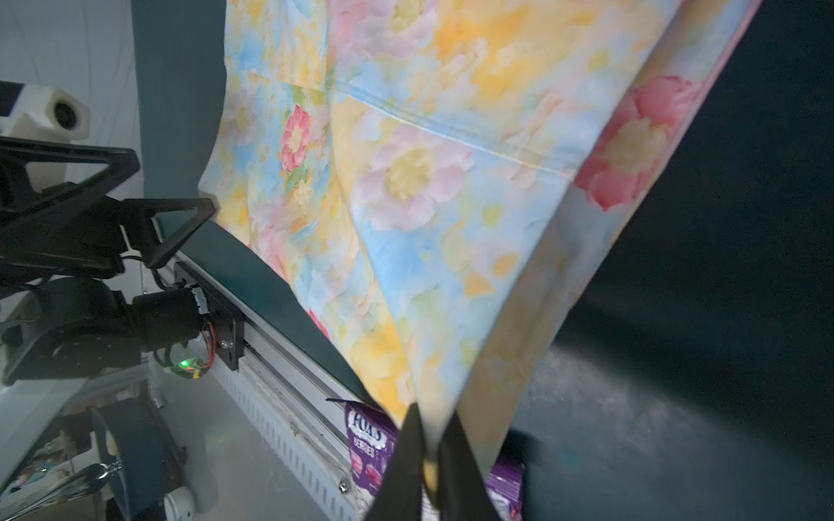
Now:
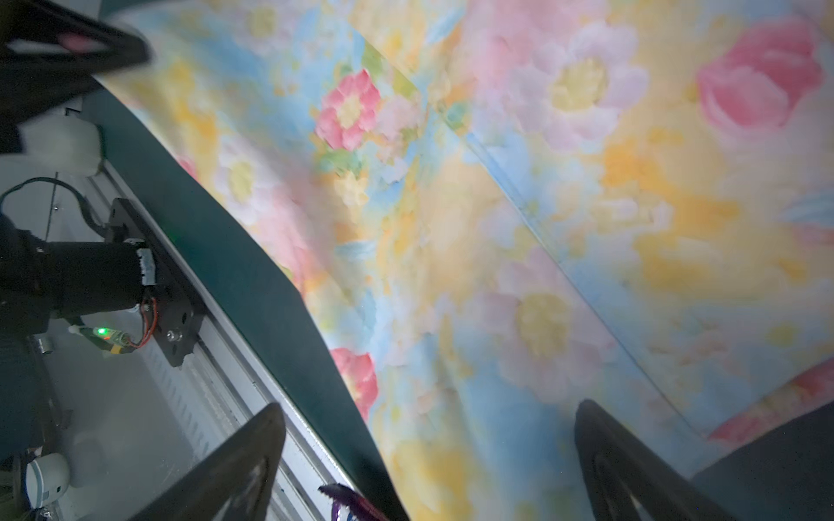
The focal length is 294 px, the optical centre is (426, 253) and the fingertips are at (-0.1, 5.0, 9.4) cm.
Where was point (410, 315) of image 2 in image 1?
[346, 254]
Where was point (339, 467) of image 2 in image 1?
[347, 391]
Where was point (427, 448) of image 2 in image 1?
[372, 335]
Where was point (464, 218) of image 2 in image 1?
[343, 139]
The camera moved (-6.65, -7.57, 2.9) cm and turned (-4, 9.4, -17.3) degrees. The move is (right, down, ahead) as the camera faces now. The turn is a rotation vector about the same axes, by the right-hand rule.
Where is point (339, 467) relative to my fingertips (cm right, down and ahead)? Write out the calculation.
Match in image 1: (347, 391)
Lens distortion: small
Without the rotation = (347, 391) rotated by (4, -9.4, 17.3) degrees = (259, 338)
Disparity in y = 338 - 467 = -129 px
Pixels from centre = 338 - 253 = 85 px
Depth = (focal length × move down - pixels from centre × move ahead) / disparity = (294 × (-7.57) - 85 × 2.9) / (-129) = (-2225.58 - 246.5) / (-129) = -2472.08 / (-129) = 19.2 cm
Right of the camera ≈ -5.8 cm
Down from the camera ≈ 13.2 cm
From the fingertips = (right, down, depth) - fingertips = (-5.8, 13.2, 19.2) - (-0.1, 5.0, 9.4) = (-5.7, 8.2, 9.8) cm
Would the fingertips close on that exact spot? no
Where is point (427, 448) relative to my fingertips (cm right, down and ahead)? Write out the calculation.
Match in image 1: (372, 335)
Lens distortion: small
Without the rotation = (372, 335) rotated by (4, -9.4, 17.3) degrees = (302, 289)
Disparity in y = 289 - 448 = -159 px
Pixels from centre = 289 - 253 = 36 px
Depth = (focal length × move down - pixels from centre × move ahead) / disparity = (294 × (-7.57) - 36 × 2.9) / (-159) = (-2225.58 - 104.4) / (-159) = -2329.98 / (-159) = 14.7 cm
Right of the camera ≈ 0.0 cm
Down from the camera ≈ 9.2 cm
From the fingertips = (right, down, depth) - fingertips = (0.0, 9.2, 14.7) - (-0.1, 5.0, 9.4) = (0.1, 4.2, 5.3) cm
Would the fingertips close on that exact spot? no
